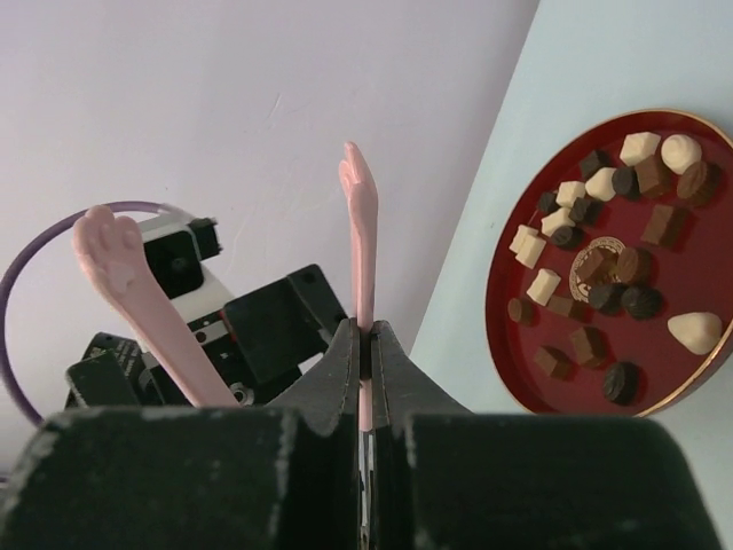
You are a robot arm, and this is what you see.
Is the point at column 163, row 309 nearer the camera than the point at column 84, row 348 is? Yes
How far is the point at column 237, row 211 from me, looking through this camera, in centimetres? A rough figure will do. 71
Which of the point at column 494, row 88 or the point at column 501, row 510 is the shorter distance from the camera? point at column 501, row 510
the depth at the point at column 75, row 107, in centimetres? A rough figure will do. 62
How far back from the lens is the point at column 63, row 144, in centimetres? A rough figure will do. 63
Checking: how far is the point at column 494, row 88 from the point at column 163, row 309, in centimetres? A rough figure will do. 75
